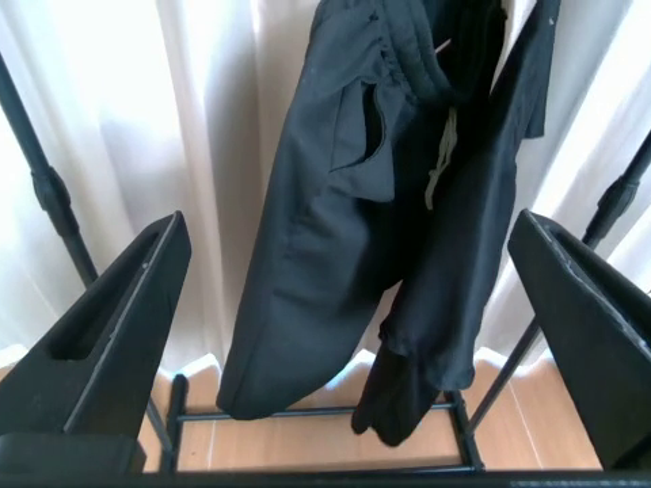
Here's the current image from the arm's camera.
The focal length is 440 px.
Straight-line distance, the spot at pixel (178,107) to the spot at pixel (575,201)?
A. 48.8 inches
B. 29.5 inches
B
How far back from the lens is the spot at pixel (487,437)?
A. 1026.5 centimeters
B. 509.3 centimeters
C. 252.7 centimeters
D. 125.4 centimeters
D
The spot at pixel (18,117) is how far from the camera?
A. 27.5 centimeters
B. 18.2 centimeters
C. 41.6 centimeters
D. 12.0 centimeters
C
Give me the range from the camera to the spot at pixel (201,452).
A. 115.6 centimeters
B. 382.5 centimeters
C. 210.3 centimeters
A
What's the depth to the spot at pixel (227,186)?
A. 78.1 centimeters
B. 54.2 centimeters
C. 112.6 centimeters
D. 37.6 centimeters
A
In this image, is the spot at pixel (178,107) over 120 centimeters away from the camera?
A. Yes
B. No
B
